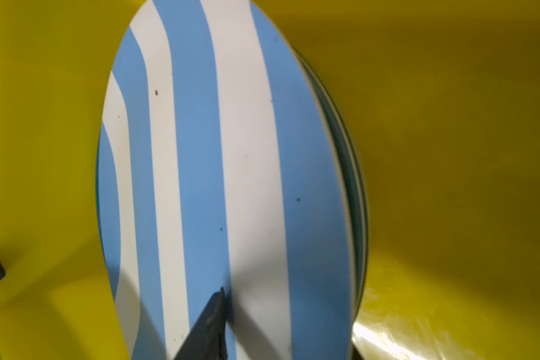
### Compared to the yellow plastic bin @ column 461, row 52, is the blue-and-cream striped plate @ column 230, row 192 more to the left or to the right in this photo?
Left.

### With respect to the picture, does the yellow plastic bin @ column 461, row 52 head down or up to reach the blue-and-cream striped plate @ column 230, row 192?
Down.

